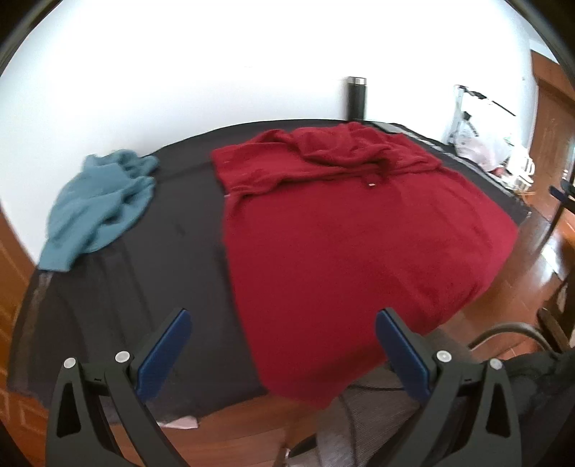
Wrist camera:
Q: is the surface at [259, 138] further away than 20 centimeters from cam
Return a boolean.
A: True
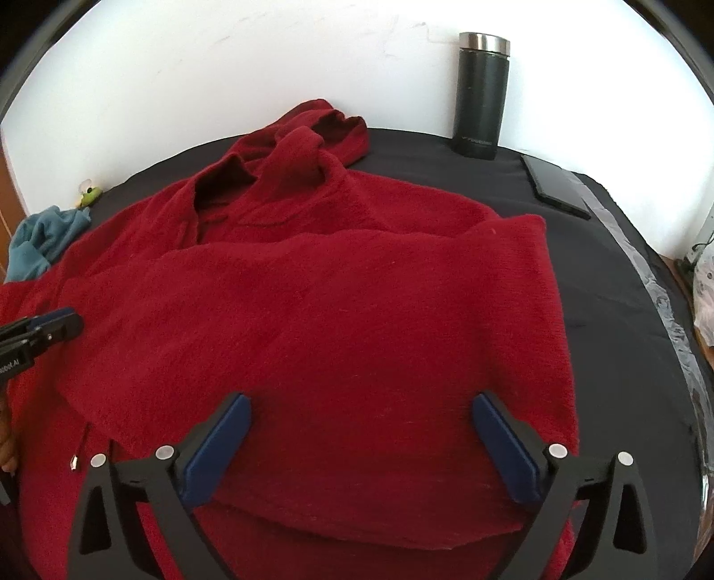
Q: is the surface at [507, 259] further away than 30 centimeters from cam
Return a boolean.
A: False
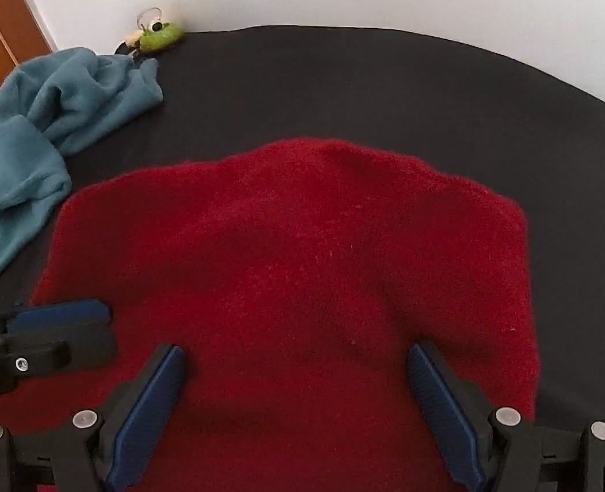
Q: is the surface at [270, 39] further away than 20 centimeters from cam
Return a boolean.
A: True
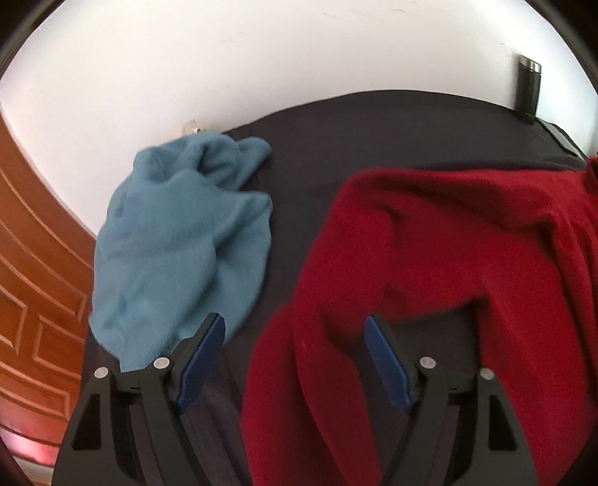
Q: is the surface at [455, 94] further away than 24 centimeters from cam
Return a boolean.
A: True
